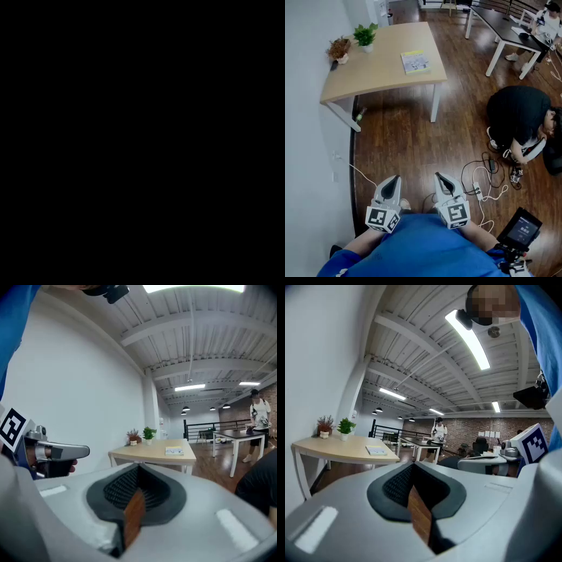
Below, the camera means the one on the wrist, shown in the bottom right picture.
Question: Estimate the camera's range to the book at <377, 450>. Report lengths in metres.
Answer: About 0.78 meters.

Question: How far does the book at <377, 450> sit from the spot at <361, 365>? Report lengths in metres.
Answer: About 2.30 meters.

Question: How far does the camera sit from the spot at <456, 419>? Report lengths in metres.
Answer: About 5.37 meters.

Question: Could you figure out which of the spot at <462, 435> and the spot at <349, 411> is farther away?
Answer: The spot at <462, 435>.

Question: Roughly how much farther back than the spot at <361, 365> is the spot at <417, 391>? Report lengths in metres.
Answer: About 1.64 meters.

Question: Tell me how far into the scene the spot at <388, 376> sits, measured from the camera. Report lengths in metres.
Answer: About 2.31 meters.

